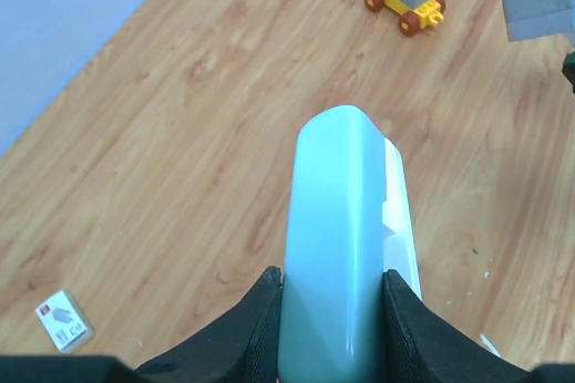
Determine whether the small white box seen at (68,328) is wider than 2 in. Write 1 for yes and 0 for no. 0
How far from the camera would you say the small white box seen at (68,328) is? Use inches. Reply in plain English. Seen from the camera, the small white box seen at (68,328) lies at a depth of 17.7 in.
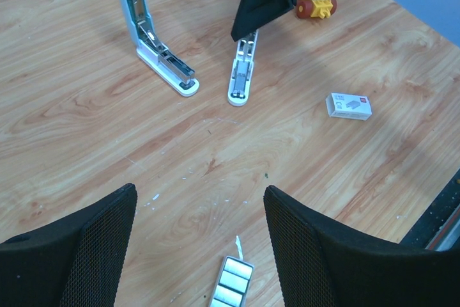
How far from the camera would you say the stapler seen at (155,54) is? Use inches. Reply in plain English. Seen from the camera, the stapler seen at (155,54) lies at a depth of 14.0 in.
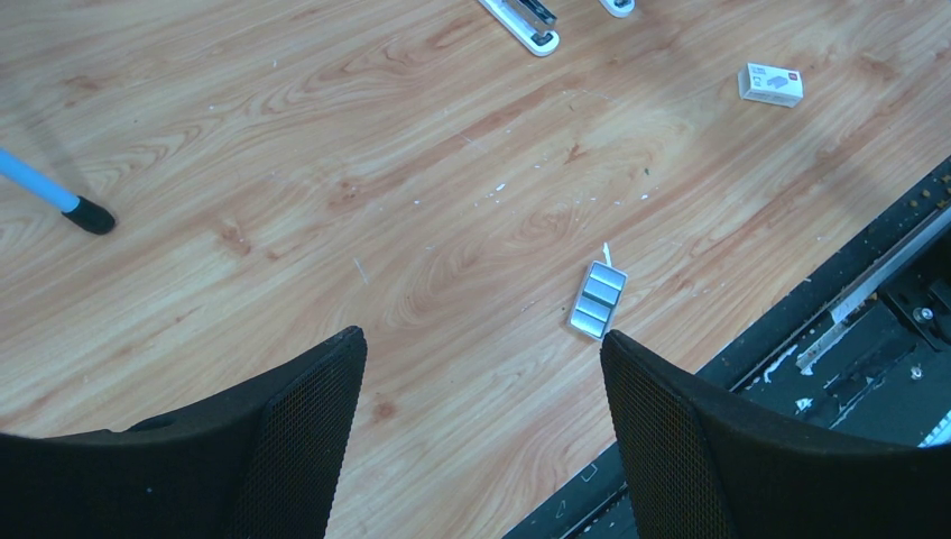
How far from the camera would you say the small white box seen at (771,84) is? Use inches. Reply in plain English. Seen from the camera, the small white box seen at (771,84) lies at a depth of 17.8 in.
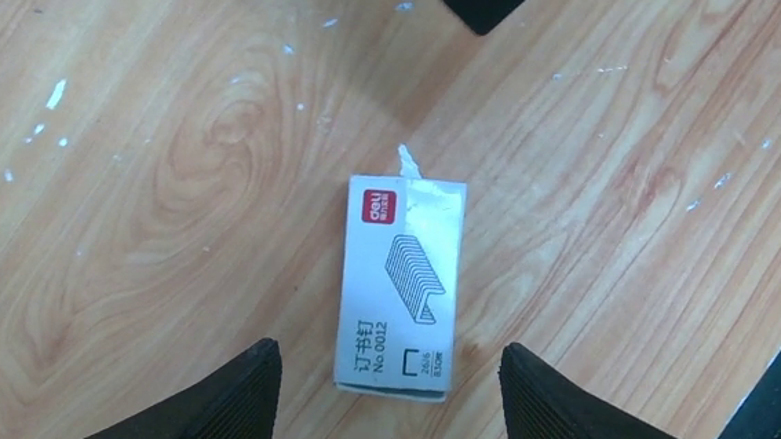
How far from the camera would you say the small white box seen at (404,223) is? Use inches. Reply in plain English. Seen from the camera, the small white box seen at (404,223) lies at a depth of 6.0 in.
